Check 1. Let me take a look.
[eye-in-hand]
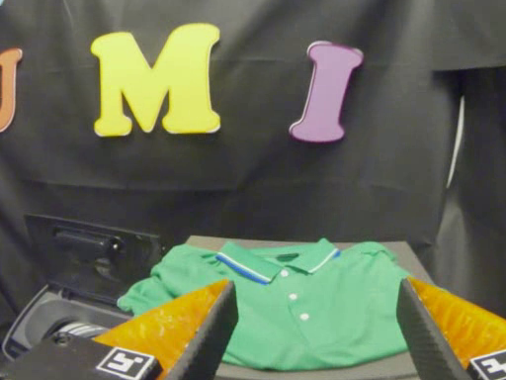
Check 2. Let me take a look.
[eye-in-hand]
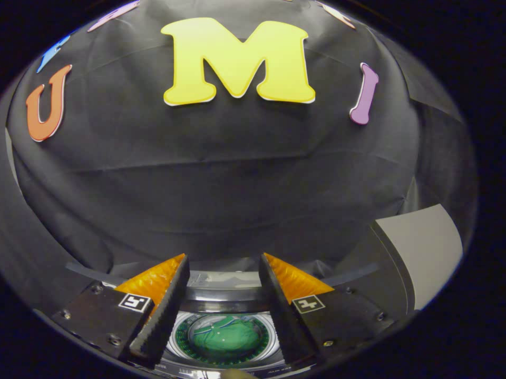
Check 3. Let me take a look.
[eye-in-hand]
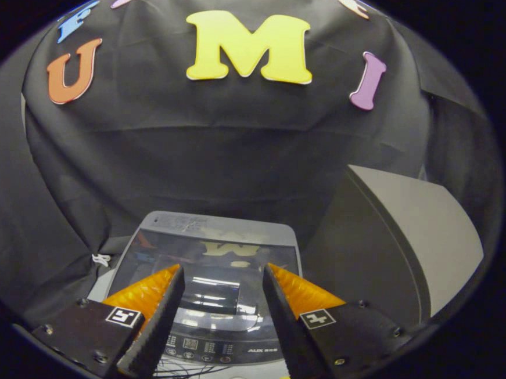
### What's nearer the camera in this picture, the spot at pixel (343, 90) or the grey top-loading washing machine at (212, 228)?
grey top-loading washing machine at (212, 228)

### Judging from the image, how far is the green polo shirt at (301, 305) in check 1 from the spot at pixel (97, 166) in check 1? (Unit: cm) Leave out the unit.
77

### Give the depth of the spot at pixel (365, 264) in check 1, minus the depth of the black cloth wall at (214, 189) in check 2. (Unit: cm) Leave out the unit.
-12

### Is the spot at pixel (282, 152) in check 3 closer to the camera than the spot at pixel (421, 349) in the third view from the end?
Nope.

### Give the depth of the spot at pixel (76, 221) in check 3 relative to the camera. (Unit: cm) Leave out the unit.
65

